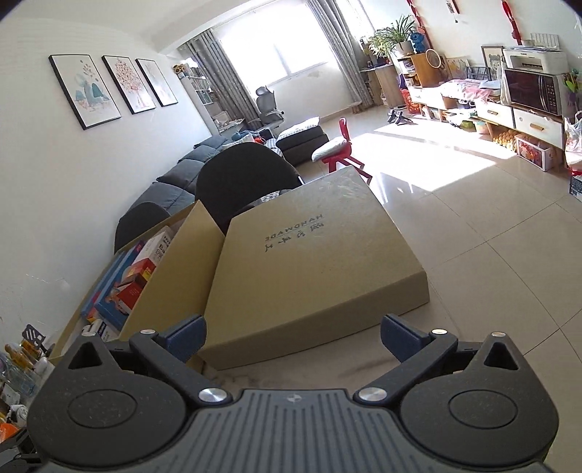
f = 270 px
Estimate how far from the lens the surface at x=104, y=123 is. Use millimetres. Return JSON. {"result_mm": 1004}
What distance separates the surface at x=176, y=178 from the camera (millimetres)? Return JSON. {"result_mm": 1075}
Given 7900 mm, is the surface at x=358, y=90 nearer the camera than that? Return JSON. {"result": true}
Give me the range from the camera to the surface at x=298, y=63. Use millimetres. Return JSON. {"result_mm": 3056}
Say which is more distant from the camera: the surface at x=297, y=80 or the surface at x=74, y=257. Return JSON. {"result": "surface at x=297, y=80"}
Say the depth of the surface at x=144, y=341. Use millimetres. Return JSON. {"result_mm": 80}
